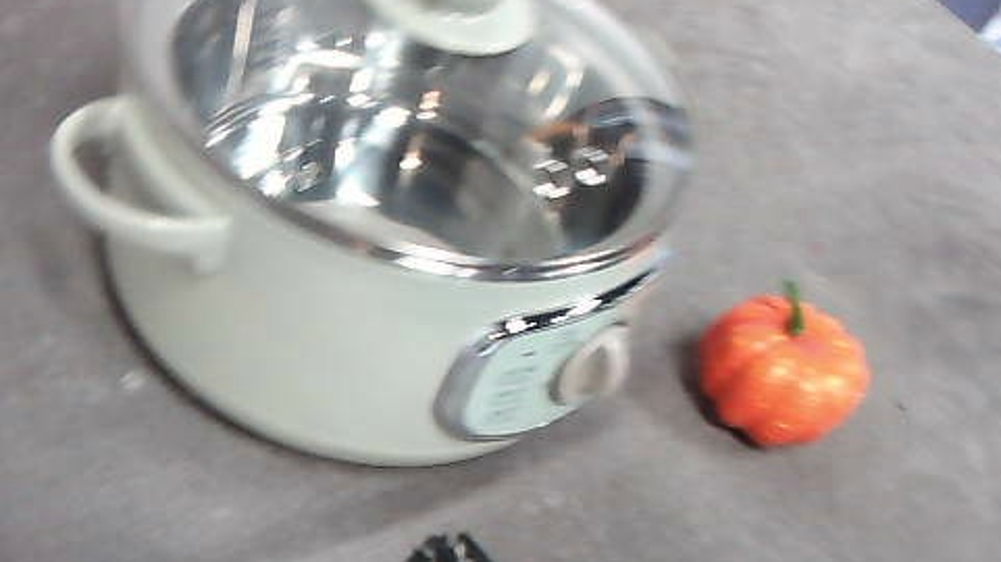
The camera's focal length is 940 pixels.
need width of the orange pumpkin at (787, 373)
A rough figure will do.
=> about 3in
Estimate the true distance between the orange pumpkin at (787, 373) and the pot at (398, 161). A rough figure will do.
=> about 9in
